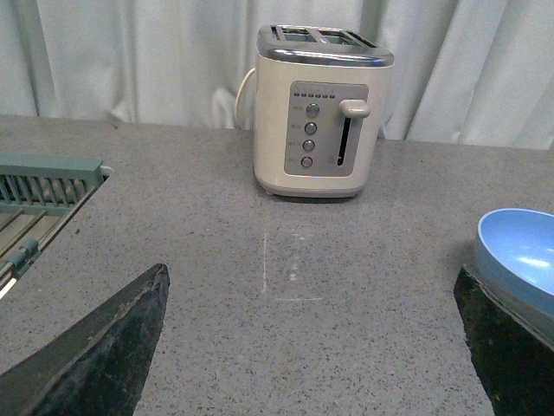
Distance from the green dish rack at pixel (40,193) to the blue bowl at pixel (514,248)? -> around 66.9 cm
